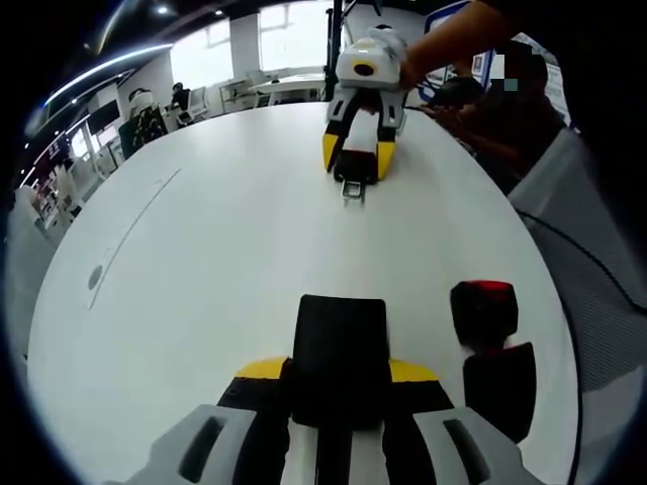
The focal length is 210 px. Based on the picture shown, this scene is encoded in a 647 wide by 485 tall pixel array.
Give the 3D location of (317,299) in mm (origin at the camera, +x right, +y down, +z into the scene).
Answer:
(-9, 22, 115)

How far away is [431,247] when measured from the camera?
0.603 ft

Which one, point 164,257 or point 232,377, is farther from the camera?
point 164,257

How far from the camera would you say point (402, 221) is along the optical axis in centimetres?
20.4

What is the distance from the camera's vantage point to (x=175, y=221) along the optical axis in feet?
0.70

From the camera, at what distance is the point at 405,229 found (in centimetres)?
19.7

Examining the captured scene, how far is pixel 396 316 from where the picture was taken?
5.69 inches

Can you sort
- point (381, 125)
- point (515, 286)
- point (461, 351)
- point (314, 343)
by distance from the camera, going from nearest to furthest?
1. point (314, 343)
2. point (461, 351)
3. point (515, 286)
4. point (381, 125)

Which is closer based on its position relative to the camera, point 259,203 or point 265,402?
point 265,402

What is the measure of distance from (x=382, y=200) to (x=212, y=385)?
23.3 cm

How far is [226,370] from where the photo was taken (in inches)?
4.67

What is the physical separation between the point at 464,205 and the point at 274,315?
0.24 m

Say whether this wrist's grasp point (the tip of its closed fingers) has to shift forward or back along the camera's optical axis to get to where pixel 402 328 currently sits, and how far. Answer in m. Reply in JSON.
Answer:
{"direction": "forward", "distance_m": 0.023}

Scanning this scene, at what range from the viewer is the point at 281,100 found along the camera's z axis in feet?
5.67

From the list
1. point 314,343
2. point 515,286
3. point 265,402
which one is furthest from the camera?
point 515,286

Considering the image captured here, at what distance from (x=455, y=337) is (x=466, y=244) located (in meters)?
0.10

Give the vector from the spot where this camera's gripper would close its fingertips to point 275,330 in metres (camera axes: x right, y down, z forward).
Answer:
(-0.044, -0.009, 0.023)

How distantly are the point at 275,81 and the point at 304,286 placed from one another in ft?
6.94

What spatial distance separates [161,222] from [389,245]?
283 mm

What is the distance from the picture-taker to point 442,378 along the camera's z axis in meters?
0.11

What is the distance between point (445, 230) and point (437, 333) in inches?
4.37

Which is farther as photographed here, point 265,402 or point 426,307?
point 426,307

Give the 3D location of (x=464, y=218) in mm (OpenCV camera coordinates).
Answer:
(150, -47, 211)

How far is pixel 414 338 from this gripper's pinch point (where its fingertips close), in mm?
56

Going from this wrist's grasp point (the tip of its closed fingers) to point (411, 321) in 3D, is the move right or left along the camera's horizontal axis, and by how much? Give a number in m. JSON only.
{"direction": "right", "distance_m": 0.052}

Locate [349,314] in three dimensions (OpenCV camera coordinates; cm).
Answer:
(0.8, 2.9, 10.8)

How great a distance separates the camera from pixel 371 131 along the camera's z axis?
0.37 metres
